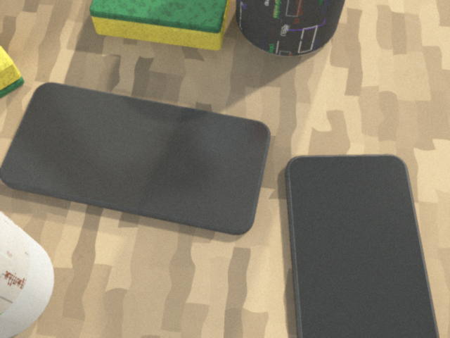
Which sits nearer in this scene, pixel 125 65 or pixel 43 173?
pixel 43 173

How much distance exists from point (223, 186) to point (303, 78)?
0.101 meters

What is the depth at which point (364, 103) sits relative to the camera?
340 mm

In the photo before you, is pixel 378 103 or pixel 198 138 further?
pixel 378 103

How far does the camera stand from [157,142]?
0.318m

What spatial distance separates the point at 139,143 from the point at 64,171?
49 mm

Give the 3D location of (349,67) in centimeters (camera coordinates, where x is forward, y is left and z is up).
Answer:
(35.3, -8.7, 7.1)

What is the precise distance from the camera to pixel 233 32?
365mm

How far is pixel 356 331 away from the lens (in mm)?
271

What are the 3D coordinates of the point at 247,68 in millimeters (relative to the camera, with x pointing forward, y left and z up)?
(352, -16, 70)

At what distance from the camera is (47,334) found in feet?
0.909

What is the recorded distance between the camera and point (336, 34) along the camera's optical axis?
364mm

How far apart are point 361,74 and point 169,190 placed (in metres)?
0.156

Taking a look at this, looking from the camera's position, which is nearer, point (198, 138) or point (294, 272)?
point (294, 272)

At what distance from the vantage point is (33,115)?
1.068ft

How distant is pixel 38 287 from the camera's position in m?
0.266

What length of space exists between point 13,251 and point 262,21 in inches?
8.00
